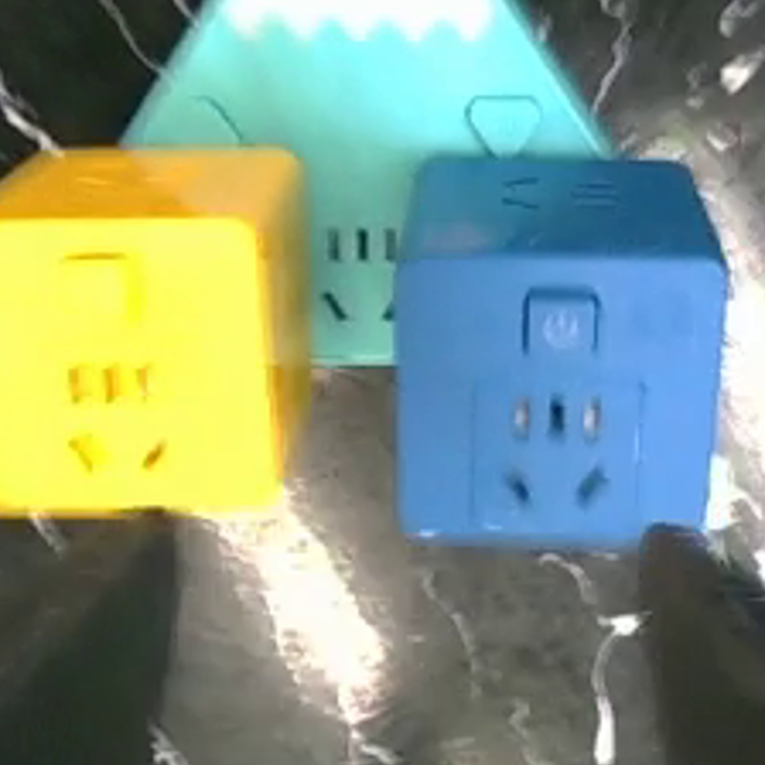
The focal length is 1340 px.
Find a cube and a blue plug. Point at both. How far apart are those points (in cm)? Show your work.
Cube: pixel (121, 291), depth ~ 24.0 cm
Blue plug: pixel (561, 281), depth ~ 23.2 cm
Gap in the image plane ~ 7.8 cm
Depth gap = 24.0 - 23.2 = 0.8 cm
Straight-line distance = sqrt(gap in the image plane**2 + depth gap**2) = sqrt(7.8**2 + 0.8**2) = 7.8 cm
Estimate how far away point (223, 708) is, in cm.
35.4
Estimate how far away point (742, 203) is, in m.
0.33
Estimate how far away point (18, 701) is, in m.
0.09
